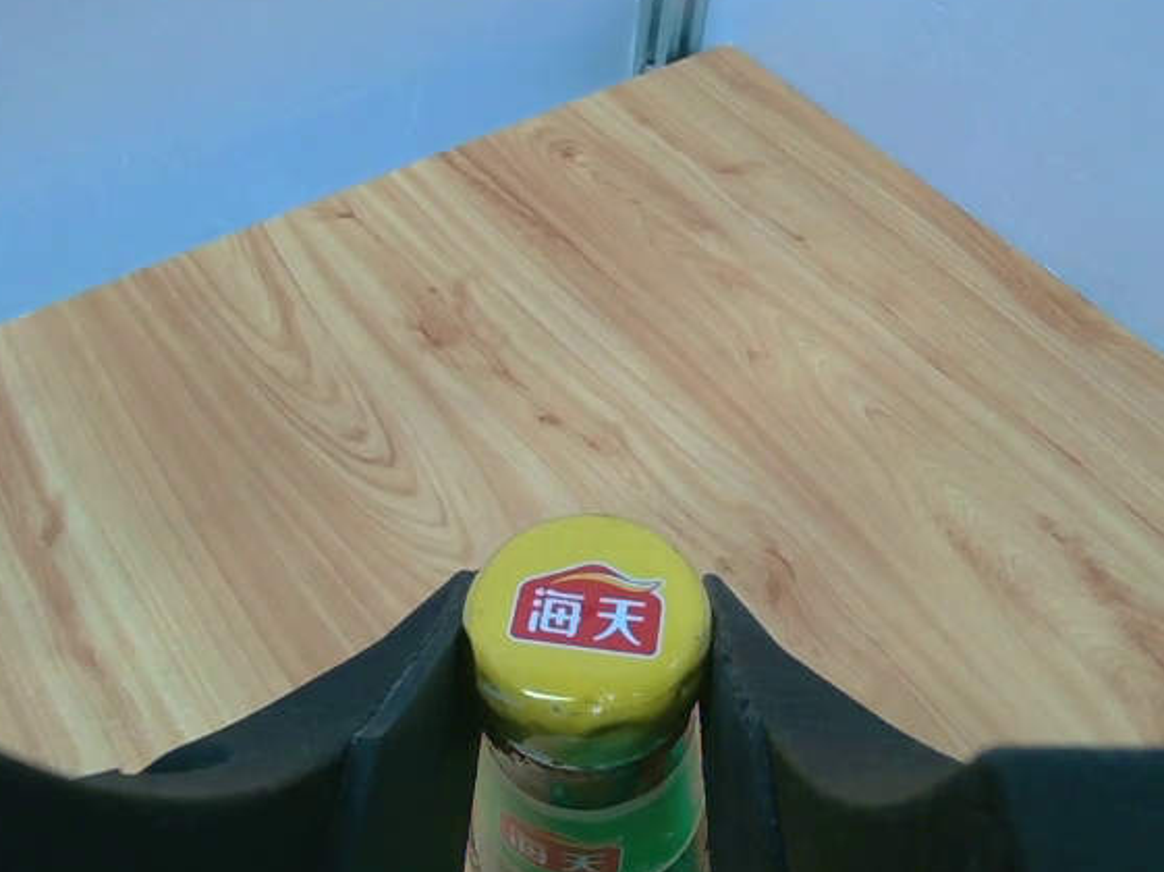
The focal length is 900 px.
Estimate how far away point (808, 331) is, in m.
0.416
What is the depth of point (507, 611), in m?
0.117
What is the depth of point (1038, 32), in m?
0.404
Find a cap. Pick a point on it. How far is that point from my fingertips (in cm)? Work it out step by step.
Where the fingertips would meet: at (588, 595), depth ≈ 14.9 cm
Cap: at (586, 617), depth ≈ 11.6 cm
Ahead = object depth - fingertip depth = 11.6 - 14.9 = -3.3 cm
Right of the fingertips ≈ 0.1 cm
Down from the fingertips ≈ -0.1 cm
Total distance = √(ahead² + right² + down²) = √((-3.3)² + 0.1² + (-0.1)²) = 3.3 cm
